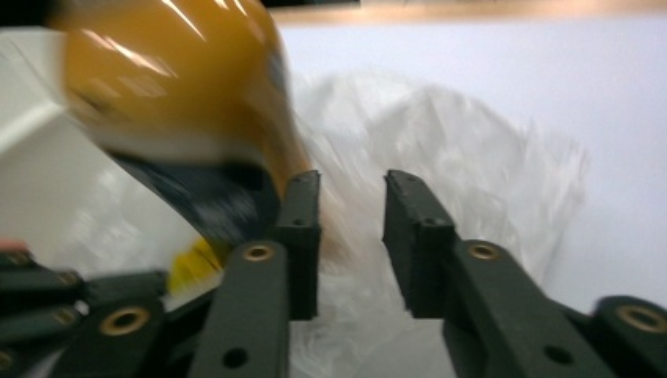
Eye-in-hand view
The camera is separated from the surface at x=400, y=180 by 99 millimeters.
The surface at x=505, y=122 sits 218 millimeters from the camera.
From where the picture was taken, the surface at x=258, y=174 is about 107 millimeters away.
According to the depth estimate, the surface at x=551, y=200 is 172 millimeters from the camera.
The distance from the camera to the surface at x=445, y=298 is 79 millimeters.
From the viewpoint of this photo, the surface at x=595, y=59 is 237 millimeters away.
